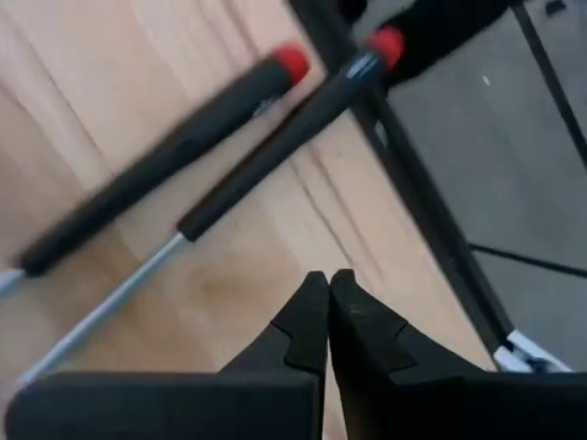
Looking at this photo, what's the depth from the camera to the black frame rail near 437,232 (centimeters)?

Approximately 17.7 cm

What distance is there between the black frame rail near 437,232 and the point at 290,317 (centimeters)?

Approximately 12.1 cm

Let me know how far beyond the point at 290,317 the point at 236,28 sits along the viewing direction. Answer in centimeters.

Approximately 6.6 cm

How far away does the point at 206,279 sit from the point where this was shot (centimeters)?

Approximately 13.3 cm

